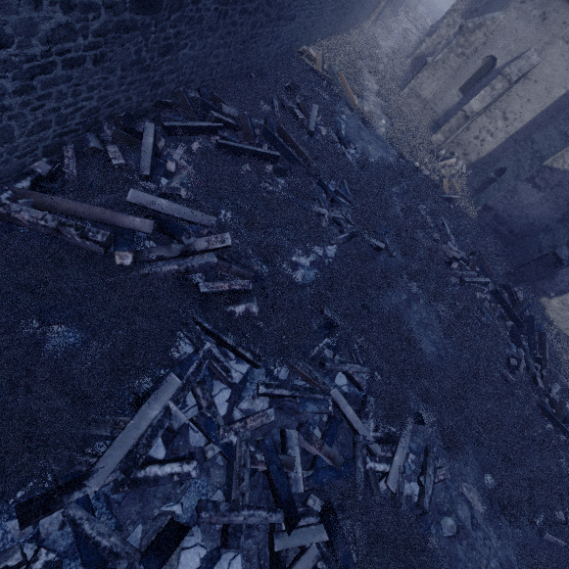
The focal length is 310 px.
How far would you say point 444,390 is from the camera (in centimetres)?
710

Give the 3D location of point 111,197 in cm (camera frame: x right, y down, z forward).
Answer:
(-273, -138, 490)

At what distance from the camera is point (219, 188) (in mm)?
6375

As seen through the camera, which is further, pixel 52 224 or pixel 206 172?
pixel 206 172

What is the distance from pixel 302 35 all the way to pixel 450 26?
14.4 m

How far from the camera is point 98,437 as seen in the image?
363 cm

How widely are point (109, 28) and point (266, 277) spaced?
431cm

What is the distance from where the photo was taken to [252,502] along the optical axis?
4243 millimetres

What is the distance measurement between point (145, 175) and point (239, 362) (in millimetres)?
3672

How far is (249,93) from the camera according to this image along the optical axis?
884 cm

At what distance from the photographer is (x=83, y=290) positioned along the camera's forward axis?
405cm

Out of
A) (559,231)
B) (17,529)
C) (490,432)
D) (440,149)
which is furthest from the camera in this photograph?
(440,149)

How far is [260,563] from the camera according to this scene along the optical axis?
3.96m

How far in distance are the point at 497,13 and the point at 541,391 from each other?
654 inches

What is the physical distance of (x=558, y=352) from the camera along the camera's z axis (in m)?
10.9

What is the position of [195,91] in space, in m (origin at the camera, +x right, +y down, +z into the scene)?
(-2.07, -4.48, 7.17)

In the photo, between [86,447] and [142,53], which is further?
[142,53]

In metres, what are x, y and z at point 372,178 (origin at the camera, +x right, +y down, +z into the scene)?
(2.93, -3.53, 10.36)

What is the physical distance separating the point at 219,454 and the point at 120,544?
1350 millimetres

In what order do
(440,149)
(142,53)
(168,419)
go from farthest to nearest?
(440,149), (142,53), (168,419)

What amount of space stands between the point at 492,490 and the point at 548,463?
2483 mm

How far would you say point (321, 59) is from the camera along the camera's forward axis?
12.1m
